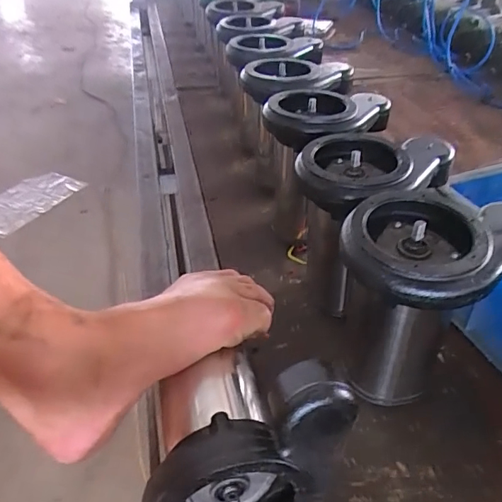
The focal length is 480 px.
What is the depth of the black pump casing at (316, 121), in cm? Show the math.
Endpoints: (263, 125), (390, 109)
True size ≈ 16.3 cm
Size in pixels = sqrt((390 - 263)^2 + (125 - 109)^2) = 128 px
Depth = focal length * true size / size in pixels = 480 * 16.3 / 128 = 61.1 cm
